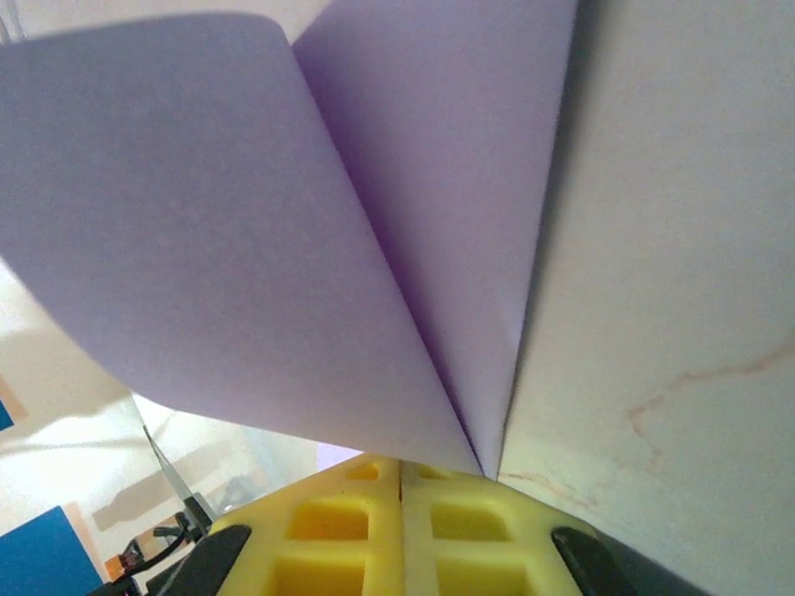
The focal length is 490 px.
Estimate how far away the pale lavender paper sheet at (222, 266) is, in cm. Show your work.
Real span ≈ 4.3 cm
Edge pixels: (72, 334), (360, 205)
Apparent span = √((360 − 72)² + (334 − 205)²) = 316 px
Distance from the camera = focal length × real span / apparent span = 490 × 4.3 / 316 = 6.7 cm
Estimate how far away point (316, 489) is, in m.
0.074
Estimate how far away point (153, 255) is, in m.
0.064
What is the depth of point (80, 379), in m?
0.628
